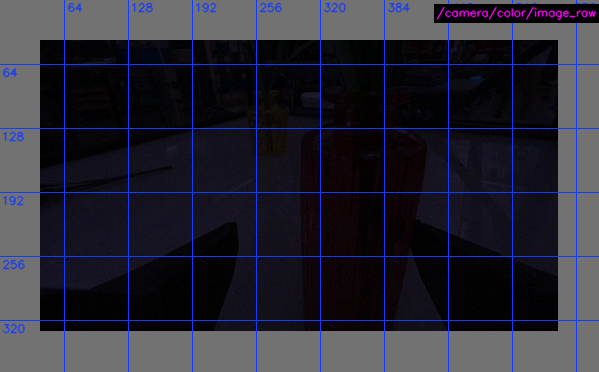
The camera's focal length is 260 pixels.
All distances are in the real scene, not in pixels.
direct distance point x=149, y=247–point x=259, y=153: 26.1 centimeters
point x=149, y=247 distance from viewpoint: 22.6 centimeters
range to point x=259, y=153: 45.5 centimeters
